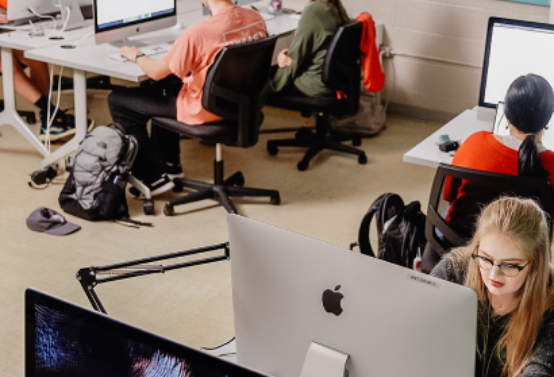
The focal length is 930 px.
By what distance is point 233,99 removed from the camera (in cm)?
421

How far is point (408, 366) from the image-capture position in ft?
5.39

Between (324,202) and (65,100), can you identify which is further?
(65,100)

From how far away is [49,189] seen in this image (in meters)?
4.69

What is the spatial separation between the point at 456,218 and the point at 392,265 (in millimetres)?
1387

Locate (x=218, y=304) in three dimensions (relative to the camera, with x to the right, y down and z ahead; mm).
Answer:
(-231, 457, 3636)

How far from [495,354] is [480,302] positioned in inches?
5.0

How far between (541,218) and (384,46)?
384cm

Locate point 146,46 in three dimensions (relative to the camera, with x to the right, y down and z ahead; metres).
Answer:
(-0.66, -0.72, 4.72)

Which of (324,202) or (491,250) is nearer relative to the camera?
(491,250)

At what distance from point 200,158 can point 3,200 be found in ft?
3.81

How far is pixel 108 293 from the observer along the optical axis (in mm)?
3682

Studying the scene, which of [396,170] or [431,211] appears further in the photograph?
[396,170]

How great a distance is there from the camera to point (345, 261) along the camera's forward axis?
1.65 meters

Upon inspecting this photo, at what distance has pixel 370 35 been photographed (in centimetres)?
490

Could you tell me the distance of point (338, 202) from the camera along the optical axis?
464cm

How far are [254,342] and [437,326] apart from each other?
0.42 m

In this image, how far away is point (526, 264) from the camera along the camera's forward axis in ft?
6.71

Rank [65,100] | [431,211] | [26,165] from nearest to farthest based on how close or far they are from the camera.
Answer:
[431,211] → [26,165] → [65,100]

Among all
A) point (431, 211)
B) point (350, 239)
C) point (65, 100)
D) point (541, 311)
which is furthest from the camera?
point (65, 100)

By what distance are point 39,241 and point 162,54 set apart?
112cm

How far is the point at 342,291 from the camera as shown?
5.48ft

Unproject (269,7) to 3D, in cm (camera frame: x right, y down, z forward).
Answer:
(-4, -106, 550)
